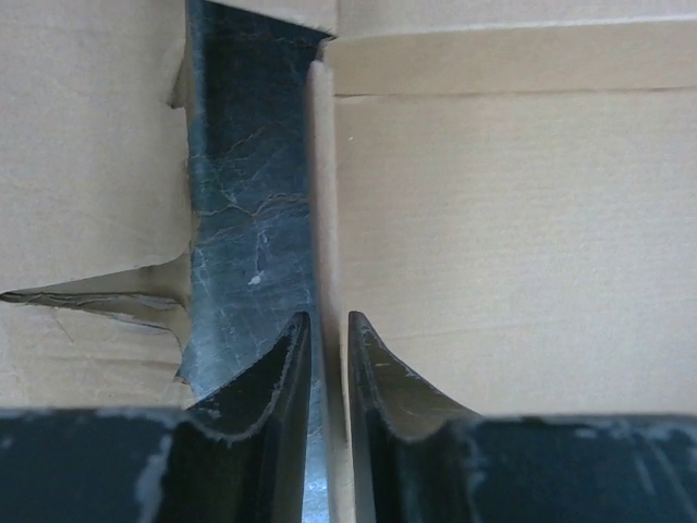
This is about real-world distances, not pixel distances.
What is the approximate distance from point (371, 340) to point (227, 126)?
0.299 feet

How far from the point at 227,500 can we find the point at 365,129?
152 millimetres

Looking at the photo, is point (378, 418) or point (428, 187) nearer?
point (378, 418)

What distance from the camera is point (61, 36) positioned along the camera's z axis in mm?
119

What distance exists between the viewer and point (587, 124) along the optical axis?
19.9 cm

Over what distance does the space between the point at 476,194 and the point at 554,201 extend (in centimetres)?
3.7

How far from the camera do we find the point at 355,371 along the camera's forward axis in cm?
10.1

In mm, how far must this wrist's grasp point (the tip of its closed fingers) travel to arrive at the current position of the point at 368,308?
52

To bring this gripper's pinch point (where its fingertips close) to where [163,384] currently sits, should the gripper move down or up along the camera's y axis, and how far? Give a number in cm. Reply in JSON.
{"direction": "down", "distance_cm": 2.0}

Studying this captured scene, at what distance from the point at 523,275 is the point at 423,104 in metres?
0.088

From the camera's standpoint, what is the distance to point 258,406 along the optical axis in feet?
0.252

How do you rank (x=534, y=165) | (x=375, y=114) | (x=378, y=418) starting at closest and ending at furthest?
(x=378, y=418) < (x=375, y=114) < (x=534, y=165)

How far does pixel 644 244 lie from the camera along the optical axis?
218mm

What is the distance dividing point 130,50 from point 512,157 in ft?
0.480

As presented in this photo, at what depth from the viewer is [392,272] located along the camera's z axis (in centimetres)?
19.8

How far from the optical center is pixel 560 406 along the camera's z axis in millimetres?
233

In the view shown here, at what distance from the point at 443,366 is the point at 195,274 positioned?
117 millimetres

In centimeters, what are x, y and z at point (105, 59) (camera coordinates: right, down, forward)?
(-6.5, -5.4, 12.2)

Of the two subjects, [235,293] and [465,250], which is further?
[465,250]

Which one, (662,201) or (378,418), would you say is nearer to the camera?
(378,418)

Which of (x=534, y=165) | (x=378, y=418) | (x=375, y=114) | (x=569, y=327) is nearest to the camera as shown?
(x=378, y=418)

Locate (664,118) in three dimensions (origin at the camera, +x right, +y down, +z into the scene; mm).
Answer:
(135, -61, 204)

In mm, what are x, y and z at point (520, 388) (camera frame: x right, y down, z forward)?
(82, 61, 226)

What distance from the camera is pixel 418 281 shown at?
0.664 ft

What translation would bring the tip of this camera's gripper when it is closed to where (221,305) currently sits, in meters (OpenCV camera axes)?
(-0.042, -0.002, 0.029)

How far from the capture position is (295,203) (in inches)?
6.98

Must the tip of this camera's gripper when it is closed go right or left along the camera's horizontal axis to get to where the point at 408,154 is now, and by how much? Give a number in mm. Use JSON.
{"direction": "right", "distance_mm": 30}
